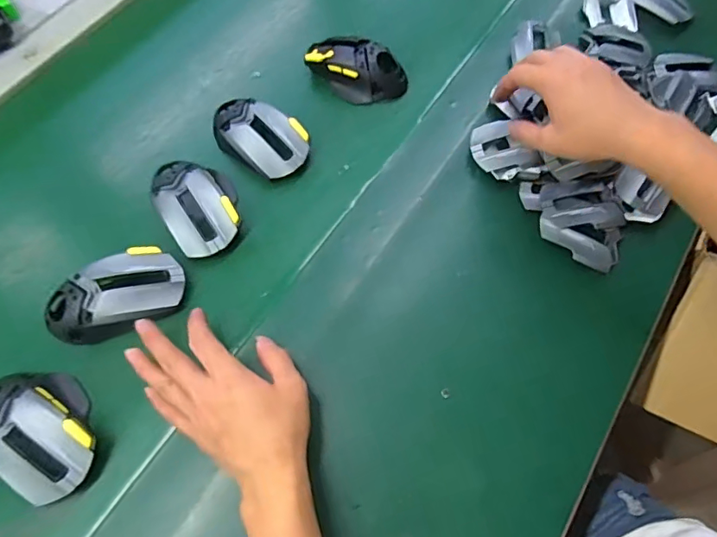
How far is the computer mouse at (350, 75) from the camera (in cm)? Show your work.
Opposite edges: (309, 69), (404, 69)
Physical size ≈ 10.5 cm
Size in pixels = 404 − 309 = 95 px
Focal length ≈ 500 px
Distance from the camera = focal length × physical size / size in pixels = 500 × 10.5 / 95 = 55.3 cm
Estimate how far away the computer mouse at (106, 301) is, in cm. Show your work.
Opposite edges: (45, 323), (183, 268)
Physical size ≈ 13.1 cm
Size in pixels = √((183 − 45)² + (323 − 268)²) = 149 px
Distance from the camera = focal length × physical size / size in pixels = 500 × 13.1 / 149 = 44.0 cm
